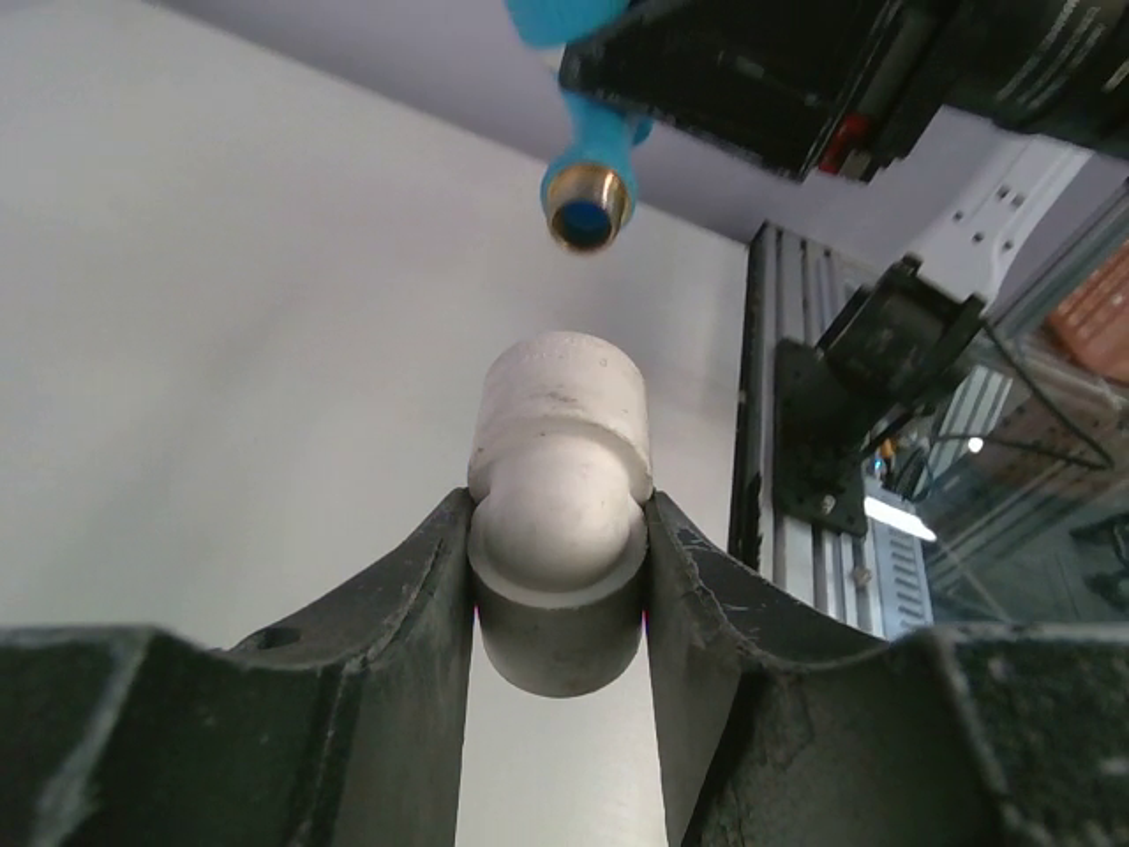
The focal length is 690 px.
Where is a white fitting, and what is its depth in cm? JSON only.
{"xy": [558, 475], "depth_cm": 11.9}
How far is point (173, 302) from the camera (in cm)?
43.8
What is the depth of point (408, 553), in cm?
10.7
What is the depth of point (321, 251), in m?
0.513
